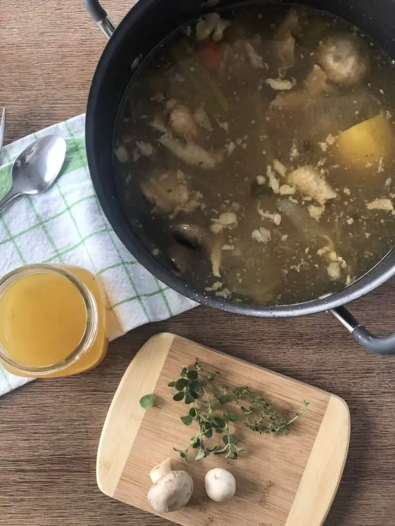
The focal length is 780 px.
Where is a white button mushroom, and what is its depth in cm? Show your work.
Location: (169, 488)
Edge pixels: (168, 511), (169, 458)
Size in pixels = √((169 − 168)² + (511 − 458)²) = 53 px
True size ≈ 4.7 cm
Depth = focal length × true size ÷ size in pixels = 780 × 4.7 ÷ 53 = 69.2 cm
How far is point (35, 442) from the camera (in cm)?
73.3
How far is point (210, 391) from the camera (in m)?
0.724
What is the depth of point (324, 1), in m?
0.681
